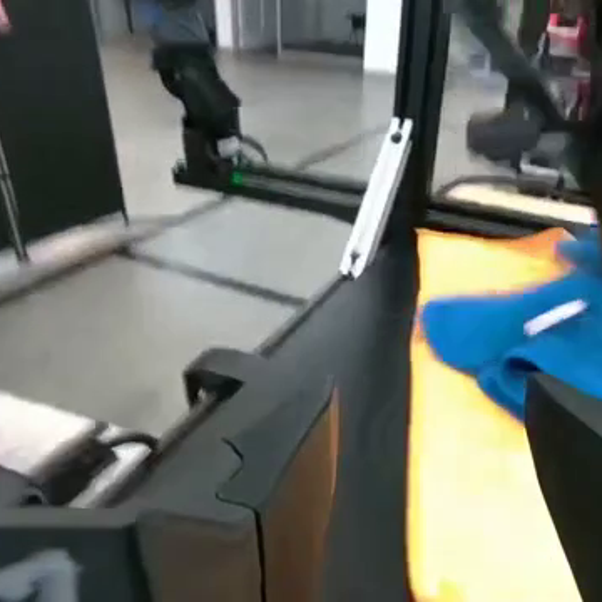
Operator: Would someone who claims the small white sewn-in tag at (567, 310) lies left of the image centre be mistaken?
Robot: yes
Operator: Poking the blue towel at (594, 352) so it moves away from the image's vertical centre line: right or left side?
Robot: left
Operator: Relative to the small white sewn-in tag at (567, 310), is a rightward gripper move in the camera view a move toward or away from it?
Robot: toward
